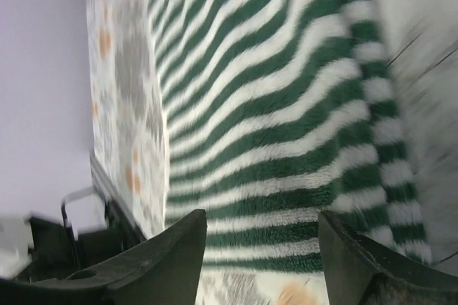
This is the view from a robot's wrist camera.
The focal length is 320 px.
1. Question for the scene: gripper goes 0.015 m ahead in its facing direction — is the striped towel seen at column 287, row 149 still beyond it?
yes
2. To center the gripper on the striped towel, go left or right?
right
